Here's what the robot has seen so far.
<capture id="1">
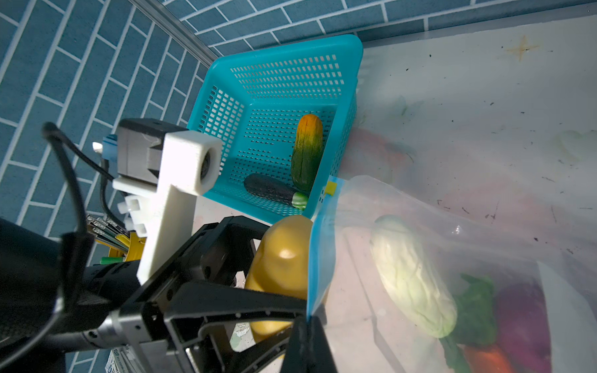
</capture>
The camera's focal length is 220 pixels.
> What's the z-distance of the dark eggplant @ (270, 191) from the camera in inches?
16.1
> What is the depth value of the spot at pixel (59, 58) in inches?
18.3
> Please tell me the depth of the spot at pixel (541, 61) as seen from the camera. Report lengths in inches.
11.2
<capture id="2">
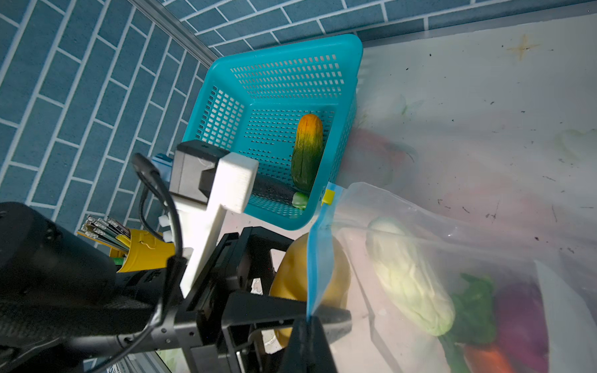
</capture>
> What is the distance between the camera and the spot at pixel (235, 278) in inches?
5.8
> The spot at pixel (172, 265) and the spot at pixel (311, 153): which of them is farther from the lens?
spot at pixel (311, 153)
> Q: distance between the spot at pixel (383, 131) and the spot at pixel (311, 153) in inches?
5.0
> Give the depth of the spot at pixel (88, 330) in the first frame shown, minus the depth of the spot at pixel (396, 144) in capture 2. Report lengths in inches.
-8.7
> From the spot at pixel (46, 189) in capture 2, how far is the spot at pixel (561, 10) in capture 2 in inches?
35.1
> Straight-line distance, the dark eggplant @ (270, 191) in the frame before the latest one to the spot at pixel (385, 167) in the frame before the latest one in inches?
7.8
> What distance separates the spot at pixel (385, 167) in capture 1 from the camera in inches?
13.8
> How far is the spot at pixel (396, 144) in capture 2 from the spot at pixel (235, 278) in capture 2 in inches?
12.0
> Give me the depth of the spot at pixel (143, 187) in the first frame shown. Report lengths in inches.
4.9
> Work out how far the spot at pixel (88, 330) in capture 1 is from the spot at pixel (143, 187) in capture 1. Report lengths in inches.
3.4
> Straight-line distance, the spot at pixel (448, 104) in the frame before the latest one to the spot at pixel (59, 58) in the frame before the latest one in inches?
27.8
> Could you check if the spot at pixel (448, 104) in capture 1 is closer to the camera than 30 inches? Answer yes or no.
Yes.
